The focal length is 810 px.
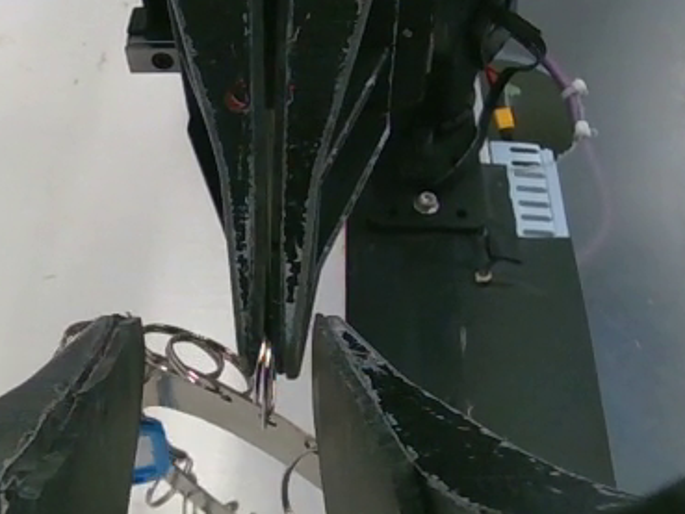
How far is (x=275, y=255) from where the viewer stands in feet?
0.524

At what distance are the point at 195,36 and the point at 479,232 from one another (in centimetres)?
34.5

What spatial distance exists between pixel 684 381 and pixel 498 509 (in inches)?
16.24

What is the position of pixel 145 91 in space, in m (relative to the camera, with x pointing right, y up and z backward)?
(-0.132, 0.110, -0.524)

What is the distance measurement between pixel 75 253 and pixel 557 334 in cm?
27.1

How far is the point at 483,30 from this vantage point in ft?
1.383

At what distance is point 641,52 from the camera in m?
0.576

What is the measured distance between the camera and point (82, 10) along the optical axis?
564 millimetres

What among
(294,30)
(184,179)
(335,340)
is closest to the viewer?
(335,340)

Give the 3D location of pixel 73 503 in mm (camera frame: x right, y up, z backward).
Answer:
(-29, -27, -86)

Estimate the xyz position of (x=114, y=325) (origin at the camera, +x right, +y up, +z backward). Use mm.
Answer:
(-38, -11, -131)

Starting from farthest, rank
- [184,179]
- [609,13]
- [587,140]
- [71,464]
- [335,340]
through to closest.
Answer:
[609,13]
[587,140]
[184,179]
[335,340]
[71,464]

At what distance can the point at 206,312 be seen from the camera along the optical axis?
43.9 cm

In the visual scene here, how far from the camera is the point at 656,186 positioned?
1.683 feet

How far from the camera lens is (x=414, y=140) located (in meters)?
0.495

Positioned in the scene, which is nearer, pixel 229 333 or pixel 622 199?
pixel 229 333

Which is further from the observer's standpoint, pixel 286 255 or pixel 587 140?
pixel 587 140

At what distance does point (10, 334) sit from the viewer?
42.1 centimetres

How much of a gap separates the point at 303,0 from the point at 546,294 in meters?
0.340

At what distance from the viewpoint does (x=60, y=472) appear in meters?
0.078

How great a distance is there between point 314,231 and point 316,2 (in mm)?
44

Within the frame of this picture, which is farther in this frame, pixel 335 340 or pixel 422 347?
pixel 422 347

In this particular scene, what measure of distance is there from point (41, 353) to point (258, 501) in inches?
5.54
